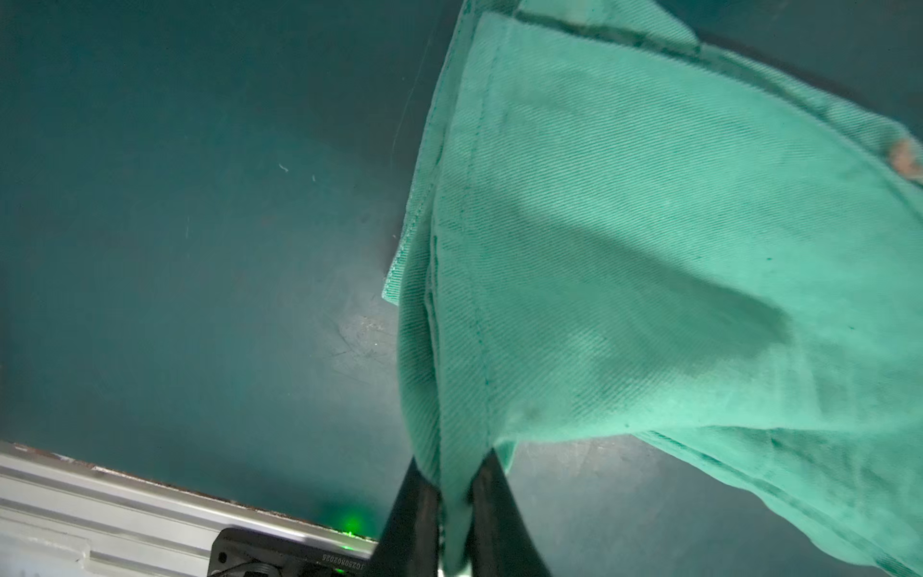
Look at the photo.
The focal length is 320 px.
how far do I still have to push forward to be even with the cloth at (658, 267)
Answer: Approximately 9.6 cm
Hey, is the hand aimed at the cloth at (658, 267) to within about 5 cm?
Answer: No
